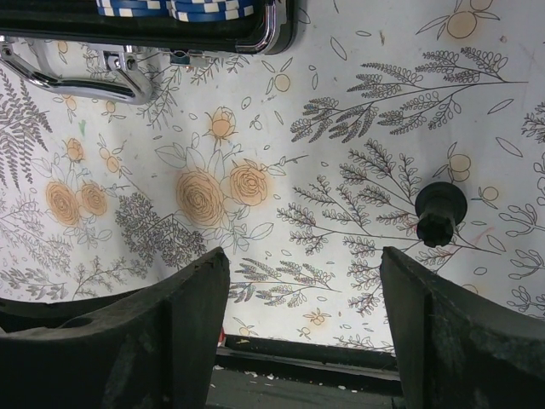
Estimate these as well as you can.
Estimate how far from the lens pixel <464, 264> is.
0.181 m
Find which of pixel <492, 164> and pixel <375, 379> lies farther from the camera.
pixel <375, 379>
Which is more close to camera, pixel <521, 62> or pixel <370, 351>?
pixel <521, 62>
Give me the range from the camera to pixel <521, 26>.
0.140 m
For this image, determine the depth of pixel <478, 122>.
0.158 m
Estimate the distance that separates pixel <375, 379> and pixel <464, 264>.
0.105 m
